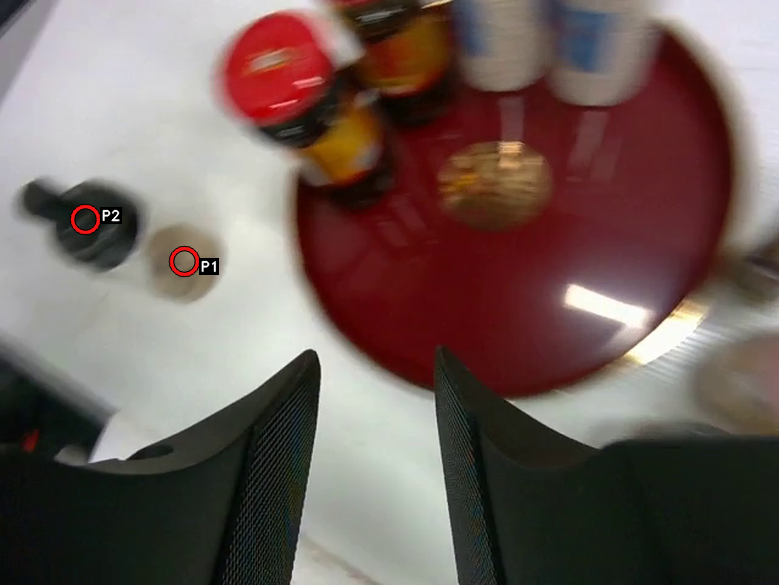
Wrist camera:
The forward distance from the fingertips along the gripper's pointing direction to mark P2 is 6.0 in.
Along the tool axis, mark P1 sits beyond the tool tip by 7.4 in.
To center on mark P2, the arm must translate left.
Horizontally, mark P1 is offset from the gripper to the left.
